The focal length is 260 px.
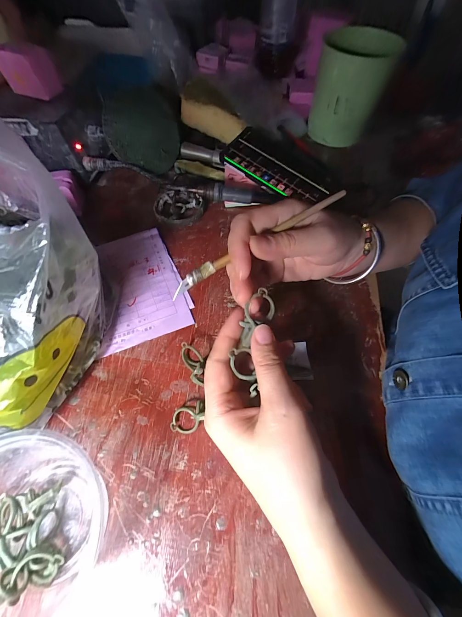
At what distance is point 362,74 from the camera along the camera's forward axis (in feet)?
1.236

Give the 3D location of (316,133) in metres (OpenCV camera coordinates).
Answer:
(0.152, -0.312, 0.459)

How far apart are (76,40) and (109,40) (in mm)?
68

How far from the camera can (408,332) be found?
0.747 ft

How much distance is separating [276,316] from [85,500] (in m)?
0.234

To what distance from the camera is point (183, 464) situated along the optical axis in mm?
217

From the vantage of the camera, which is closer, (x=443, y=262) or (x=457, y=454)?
(x=457, y=454)

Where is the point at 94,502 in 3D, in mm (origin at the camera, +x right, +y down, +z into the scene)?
(-108, 154, 204)

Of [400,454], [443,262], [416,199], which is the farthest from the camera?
[416,199]

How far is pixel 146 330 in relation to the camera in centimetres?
27.5

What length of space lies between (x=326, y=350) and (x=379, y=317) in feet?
0.260

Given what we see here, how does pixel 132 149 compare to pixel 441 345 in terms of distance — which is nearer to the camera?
pixel 441 345

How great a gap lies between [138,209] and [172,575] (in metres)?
0.409

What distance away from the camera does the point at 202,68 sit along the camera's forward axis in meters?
0.498

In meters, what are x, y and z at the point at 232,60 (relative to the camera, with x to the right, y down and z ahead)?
(0.002, -0.479, 0.497)

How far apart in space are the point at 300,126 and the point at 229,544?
1.944 ft

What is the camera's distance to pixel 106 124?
34.0 centimetres

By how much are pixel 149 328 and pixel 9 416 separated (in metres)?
0.131

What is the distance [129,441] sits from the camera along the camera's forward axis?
0.225 m

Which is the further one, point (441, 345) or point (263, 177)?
point (263, 177)

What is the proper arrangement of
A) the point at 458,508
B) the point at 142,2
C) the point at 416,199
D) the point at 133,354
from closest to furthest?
1. the point at 458,508
2. the point at 133,354
3. the point at 416,199
4. the point at 142,2

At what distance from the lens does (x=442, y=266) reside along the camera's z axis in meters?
0.215

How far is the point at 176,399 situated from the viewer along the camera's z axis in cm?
24.2
